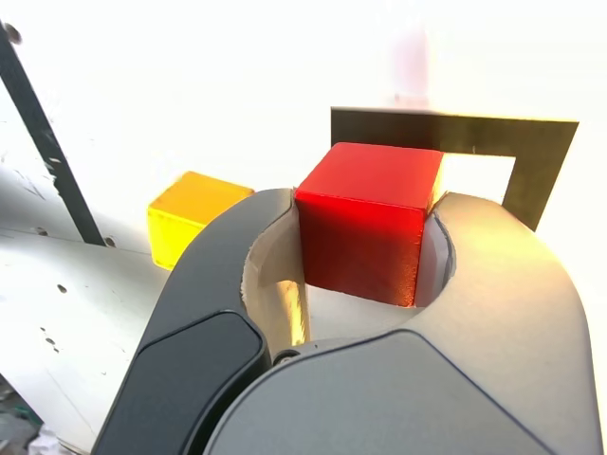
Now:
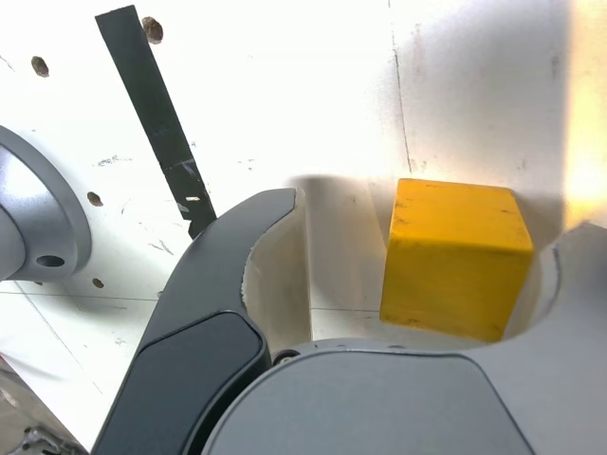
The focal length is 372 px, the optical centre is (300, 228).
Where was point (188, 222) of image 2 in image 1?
[53, 177]
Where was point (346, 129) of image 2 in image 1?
[150, 132]
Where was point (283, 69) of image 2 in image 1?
[106, 84]
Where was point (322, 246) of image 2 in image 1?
hidden
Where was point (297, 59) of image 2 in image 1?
[114, 79]
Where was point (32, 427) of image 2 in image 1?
out of view
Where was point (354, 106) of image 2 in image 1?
[153, 118]
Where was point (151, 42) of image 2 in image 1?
[13, 41]
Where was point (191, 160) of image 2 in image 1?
[50, 132]
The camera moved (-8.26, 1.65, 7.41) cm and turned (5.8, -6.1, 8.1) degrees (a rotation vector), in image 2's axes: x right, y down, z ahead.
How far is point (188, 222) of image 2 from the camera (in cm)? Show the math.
Same point in image 1: (53, 177)
Lens distortion: small
Corrected for the turn = (53, 177) rotated by (-5.8, 6.1, -8.1) degrees = (105, 247)
Parallax in x = 105 − 188 = -83 px
Pixels from centre = 105 − 300 = -195 px
Depth = (focal length × move right − pixels from centre × move ahead) ÷ parallax = (372 × (-8.26) − (-195) × 7.41) ÷ (-83) = (-3072.72 − (-1444.95)) ÷ (-83) = -1627.77 ÷ (-83) = 19.6 cm
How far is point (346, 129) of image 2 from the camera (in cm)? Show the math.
Same point in image 1: (150, 132)
Lens distortion: small
Corrected for the turn = (150, 132) rotated by (-5.8, 6.1, -8.1) degrees = (188, 192)
Parallax in x = 188 − 346 = -158 px
Pixels from centre = 188 − 300 = -112 px
Depth = (focal length × move right − pixels from centre × move ahead) ÷ parallax = (372 × (-8.26) − (-112) × 7.41) ÷ (-158) = (-3072.72 − (-829.92)) ÷ (-158) = -2242.8 ÷ (-158) = 14.2 cm
